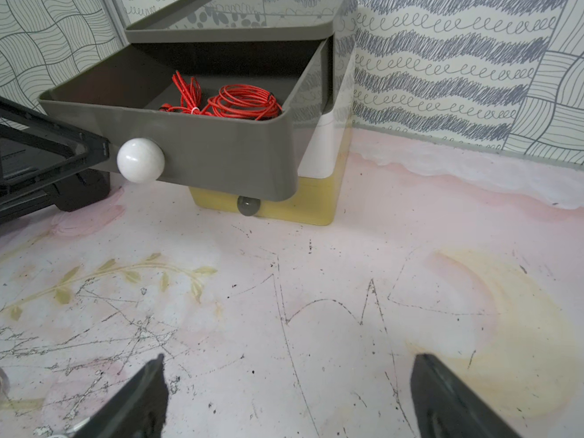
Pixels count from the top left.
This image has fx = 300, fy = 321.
<question>How big is the depth gap between the spot at pixel (x=533, y=120) and the spot at pixel (x=422, y=275)?
A) 8.1 inches B) 3.9 inches</question>
<answer>B</answer>
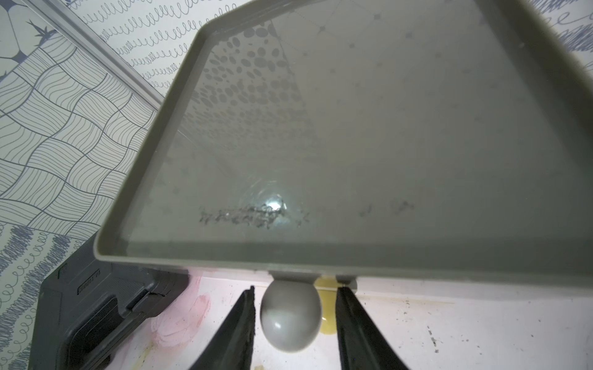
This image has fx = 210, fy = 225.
<question>How big is the depth gap between the spot at pixel (x=451, y=341) and the spot at pixel (x=212, y=201)?
A) 3.9 inches B) 2.0 inches</question>
<answer>A</answer>
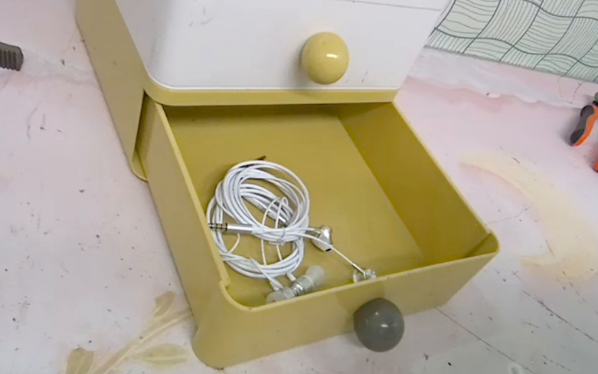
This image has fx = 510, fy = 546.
<question>How big is the depth gap between the spot at pixel (x=505, y=9) and the spot at pixel (x=249, y=166)?
A) 14.0 inches B) 8.9 inches C) 21.9 inches D) 5.7 inches</question>
<answer>A</answer>
